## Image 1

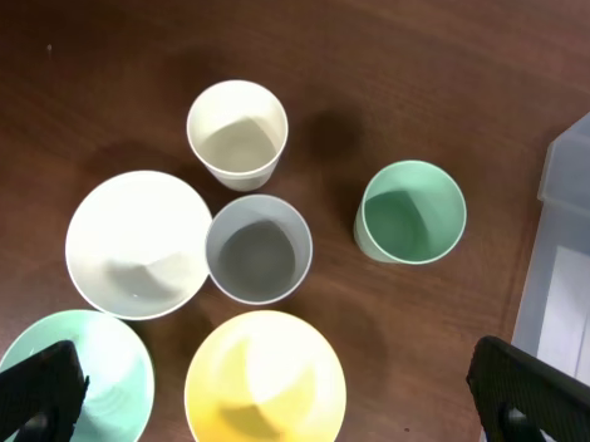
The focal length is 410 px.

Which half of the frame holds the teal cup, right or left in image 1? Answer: Right.
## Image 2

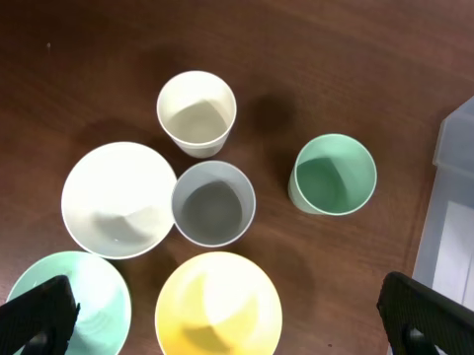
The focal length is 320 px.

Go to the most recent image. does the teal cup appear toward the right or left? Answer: Right.
